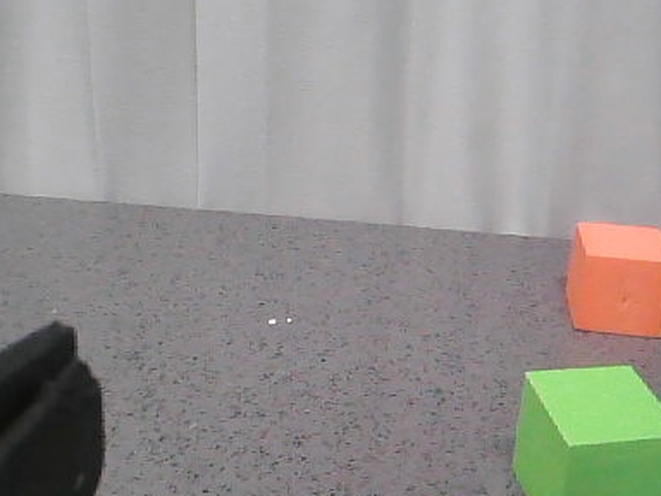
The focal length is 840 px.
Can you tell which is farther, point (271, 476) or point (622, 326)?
point (622, 326)

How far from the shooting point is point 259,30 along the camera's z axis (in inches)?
27.66

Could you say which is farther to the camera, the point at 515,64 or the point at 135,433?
the point at 515,64

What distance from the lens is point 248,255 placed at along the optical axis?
0.693 meters

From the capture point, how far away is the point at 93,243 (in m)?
0.706

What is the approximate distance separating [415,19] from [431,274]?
21.1 centimetres

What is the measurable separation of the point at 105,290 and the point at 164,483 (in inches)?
8.70

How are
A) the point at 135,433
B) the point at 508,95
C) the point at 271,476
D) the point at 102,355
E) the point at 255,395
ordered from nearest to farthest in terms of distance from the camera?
1. the point at 271,476
2. the point at 135,433
3. the point at 255,395
4. the point at 102,355
5. the point at 508,95

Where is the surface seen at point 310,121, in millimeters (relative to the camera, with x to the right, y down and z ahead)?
(-17, -109, 729)

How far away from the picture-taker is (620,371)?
437 mm

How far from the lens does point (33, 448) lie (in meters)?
0.085

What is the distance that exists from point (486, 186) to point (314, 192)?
15.3 centimetres

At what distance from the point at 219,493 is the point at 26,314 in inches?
9.17

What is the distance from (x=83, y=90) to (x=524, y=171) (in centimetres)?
38.7

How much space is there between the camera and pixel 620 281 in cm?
57.1

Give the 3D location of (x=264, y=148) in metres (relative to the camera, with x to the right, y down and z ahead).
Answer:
(-0.058, -0.087, 0.745)

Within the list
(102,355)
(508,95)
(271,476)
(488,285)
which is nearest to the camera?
(271,476)

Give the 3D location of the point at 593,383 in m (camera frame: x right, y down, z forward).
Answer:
(0.135, 0.069, 0.427)

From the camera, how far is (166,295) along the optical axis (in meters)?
0.632

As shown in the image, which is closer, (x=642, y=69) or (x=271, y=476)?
(x=271, y=476)

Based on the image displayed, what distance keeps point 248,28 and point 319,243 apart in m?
0.188

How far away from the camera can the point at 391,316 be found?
609 mm

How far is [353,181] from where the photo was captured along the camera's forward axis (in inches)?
29.46
